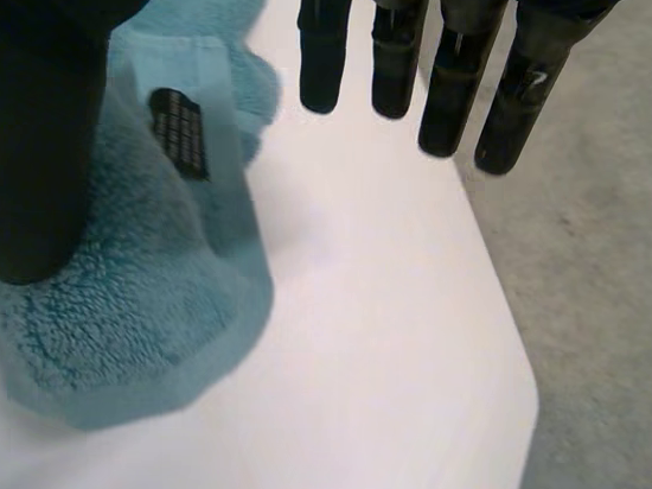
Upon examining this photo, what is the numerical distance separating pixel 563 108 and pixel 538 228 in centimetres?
15.7

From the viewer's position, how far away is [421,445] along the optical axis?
1.191ft

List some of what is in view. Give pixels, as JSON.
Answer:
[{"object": "label", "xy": [180, 133]}]

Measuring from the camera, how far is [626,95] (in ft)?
1.847

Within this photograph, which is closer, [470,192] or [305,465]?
[305,465]

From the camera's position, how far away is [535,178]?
63.4cm

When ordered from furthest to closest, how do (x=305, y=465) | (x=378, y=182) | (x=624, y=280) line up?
(x=624, y=280) > (x=378, y=182) > (x=305, y=465)

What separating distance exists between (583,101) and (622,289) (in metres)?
0.243

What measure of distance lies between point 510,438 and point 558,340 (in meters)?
0.192

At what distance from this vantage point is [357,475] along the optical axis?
28.7 cm

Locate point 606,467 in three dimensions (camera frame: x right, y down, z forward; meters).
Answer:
(0.395, 0.313, 0.659)

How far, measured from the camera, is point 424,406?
388mm

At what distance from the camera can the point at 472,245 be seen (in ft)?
2.066

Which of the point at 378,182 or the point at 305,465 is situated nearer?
the point at 305,465

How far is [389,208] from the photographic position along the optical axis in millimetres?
451

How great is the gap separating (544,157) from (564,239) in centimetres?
11.2

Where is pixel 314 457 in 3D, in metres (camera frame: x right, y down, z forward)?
(-0.006, 0.121, 0.261)

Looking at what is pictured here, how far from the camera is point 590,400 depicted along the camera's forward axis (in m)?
0.652
